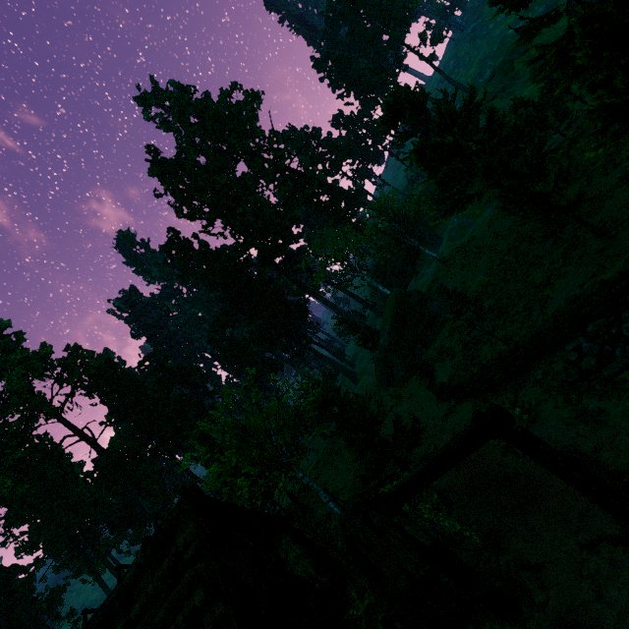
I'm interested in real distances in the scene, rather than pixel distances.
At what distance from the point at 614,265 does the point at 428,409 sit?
475 inches

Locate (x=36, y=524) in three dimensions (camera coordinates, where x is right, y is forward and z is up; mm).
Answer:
(-38623, 43750, -29189)

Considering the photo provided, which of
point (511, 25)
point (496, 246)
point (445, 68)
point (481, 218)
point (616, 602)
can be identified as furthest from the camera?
point (445, 68)

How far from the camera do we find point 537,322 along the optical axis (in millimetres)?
14094

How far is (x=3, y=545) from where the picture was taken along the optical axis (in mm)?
43312

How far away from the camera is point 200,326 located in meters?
77.8

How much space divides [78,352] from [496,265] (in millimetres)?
50032

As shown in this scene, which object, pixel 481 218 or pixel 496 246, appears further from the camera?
pixel 481 218

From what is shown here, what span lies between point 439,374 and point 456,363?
1462 mm

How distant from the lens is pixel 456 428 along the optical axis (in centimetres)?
1501

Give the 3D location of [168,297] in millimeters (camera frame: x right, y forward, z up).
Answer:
(-36864, 79438, 4344)

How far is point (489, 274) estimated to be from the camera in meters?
24.3

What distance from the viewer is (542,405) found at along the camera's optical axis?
1023 cm

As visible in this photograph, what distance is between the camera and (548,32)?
161 feet

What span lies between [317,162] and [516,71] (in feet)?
116

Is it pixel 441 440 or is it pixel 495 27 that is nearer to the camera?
pixel 441 440

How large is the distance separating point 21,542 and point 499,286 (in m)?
62.7

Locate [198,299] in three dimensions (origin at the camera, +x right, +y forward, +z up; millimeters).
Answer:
(-28236, 76250, 3693)

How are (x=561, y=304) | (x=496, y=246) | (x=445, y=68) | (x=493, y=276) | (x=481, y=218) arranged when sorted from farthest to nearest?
(x=445, y=68), (x=481, y=218), (x=496, y=246), (x=493, y=276), (x=561, y=304)

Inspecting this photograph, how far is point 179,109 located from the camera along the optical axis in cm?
4819

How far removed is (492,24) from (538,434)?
90397 millimetres

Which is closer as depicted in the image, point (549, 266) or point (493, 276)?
point (549, 266)

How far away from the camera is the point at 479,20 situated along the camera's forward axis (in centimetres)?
7038
